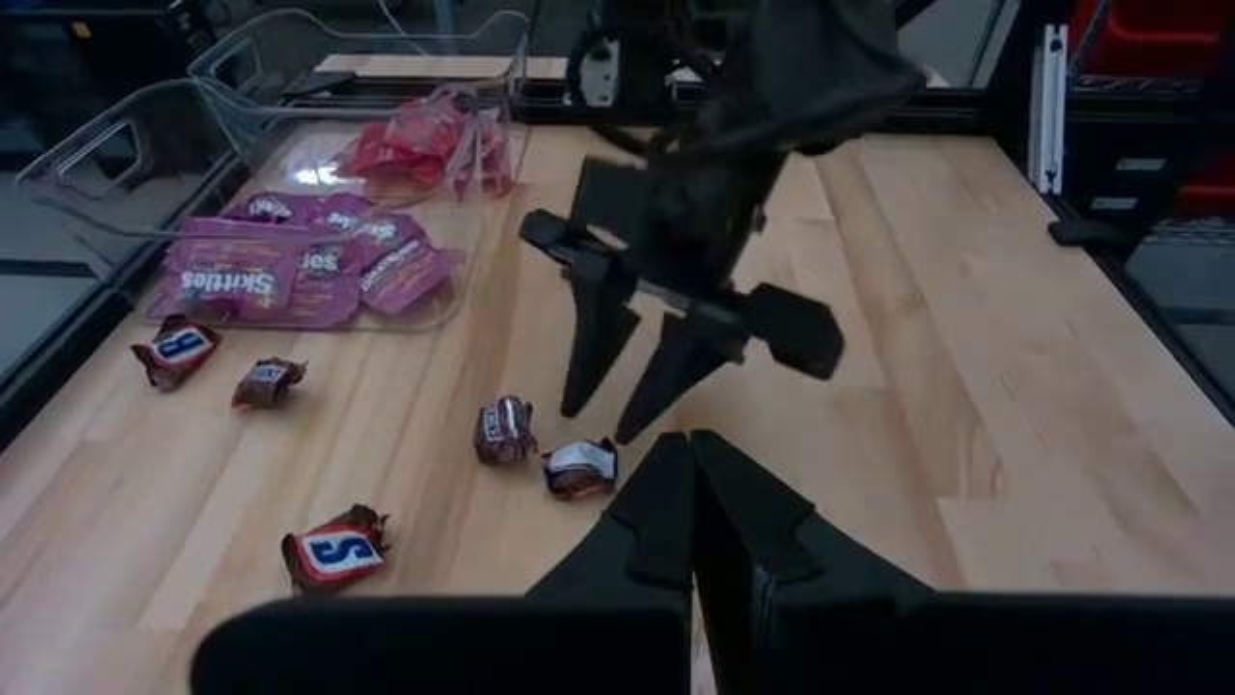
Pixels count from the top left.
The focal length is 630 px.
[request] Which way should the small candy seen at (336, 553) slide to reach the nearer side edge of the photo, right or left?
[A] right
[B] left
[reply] [B] left
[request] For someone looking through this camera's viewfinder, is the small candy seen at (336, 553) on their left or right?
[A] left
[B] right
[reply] [A] left
